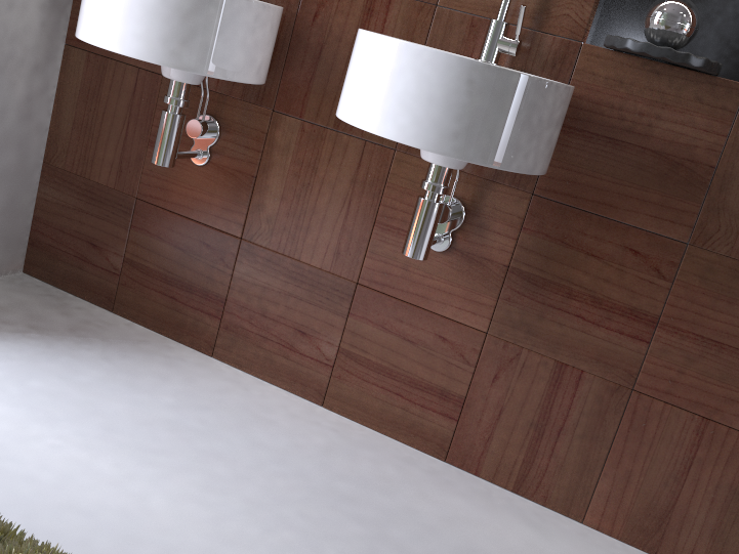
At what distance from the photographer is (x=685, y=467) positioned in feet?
6.16

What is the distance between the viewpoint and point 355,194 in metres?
2.05

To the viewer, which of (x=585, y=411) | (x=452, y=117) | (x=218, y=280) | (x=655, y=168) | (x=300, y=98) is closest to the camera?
(x=452, y=117)

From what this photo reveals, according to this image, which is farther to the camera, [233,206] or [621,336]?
[233,206]

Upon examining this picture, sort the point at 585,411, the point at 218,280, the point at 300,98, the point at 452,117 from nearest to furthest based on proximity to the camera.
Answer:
the point at 452,117, the point at 585,411, the point at 300,98, the point at 218,280

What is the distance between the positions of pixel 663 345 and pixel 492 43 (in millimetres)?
694

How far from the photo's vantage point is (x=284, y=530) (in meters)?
1.62

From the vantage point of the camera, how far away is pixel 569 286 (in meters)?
1.91

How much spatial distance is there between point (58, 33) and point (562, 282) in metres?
1.39

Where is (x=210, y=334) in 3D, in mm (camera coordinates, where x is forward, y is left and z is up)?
(2252, 396, -143)

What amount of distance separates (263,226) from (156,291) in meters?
0.36

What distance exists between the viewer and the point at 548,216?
74.9 inches

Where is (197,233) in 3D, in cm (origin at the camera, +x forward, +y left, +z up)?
(222, 43, 11)

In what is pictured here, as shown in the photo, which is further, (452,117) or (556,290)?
(556,290)

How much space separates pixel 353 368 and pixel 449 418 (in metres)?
0.25

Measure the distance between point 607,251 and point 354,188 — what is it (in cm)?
57

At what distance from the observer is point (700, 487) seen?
1.87 m

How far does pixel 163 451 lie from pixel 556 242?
35.4 inches

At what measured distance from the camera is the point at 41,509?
1.47 meters

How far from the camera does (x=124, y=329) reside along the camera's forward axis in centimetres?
228

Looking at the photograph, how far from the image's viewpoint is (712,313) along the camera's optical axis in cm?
181

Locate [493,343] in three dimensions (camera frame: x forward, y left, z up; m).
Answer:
(1.99, -0.27, -0.14)

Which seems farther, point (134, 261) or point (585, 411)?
point (134, 261)
